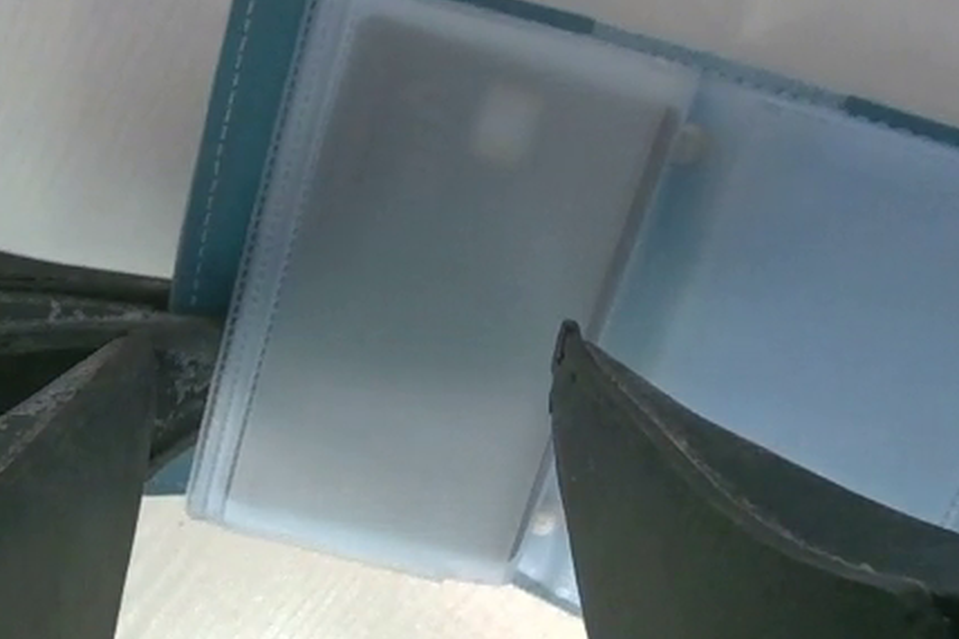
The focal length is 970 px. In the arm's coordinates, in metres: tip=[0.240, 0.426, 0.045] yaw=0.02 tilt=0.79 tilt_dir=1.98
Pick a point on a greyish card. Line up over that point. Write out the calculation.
Greyish card: at (444, 249)
Spot straight below the gripper: (366, 346)
Error right in the picture ≈ 0.012 m
Error up in the picture ≈ 0.016 m
Picture right, in the arm's axes = (cos(yaw), sin(yaw)) = (cos(0.02), sin(0.02)) = (1.000, 0.020)
Picture up, in the arm's axes = (-sin(yaw), cos(yaw)) = (-0.020, 1.000)
Move = error right · picture right + error up · picture up = 0.012 · (1.000, 0.020) + 0.016 · (-0.020, 1.000) = (0.012, 0.016) m
Target = tip + move = (0.240, 0.426) + (0.012, 0.016) = (0.252, 0.442) m
Distance to move = √(0.012² + 0.016²) = 0.02000 m
Lined up to begin with (within 0.02 m)? 0.02000 ≥ 0.02, so no
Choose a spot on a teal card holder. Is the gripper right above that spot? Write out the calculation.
Teal card holder: at (747, 249)
Spot straight below the gripper: (366, 346)
Error right in the picture ≈ 0.057 m
Error up in the picture ≈ 0.015 m
Picture right, in the arm's axes = (cos(yaw), sin(yaw)) = (cos(0.02), sin(0.02)) = (1.000, 0.020)
Picture up, in the arm's axes = (-sin(yaw), cos(yaw)) = (-0.020, 1.000)
Move = error right · picture right + error up · picture up = 0.057 · (1.000, 0.020) + 0.015 · (-0.020, 1.000) = (0.057, 0.016) m
Target = tip + move = (0.240, 0.426) + (0.057, 0.016) = (0.297, 0.442) m
Distance to move = √(0.057² + 0.016²) = 0.059 m
Lined up (within 0.02 m)? 0.059 ≥ 0.02, so no
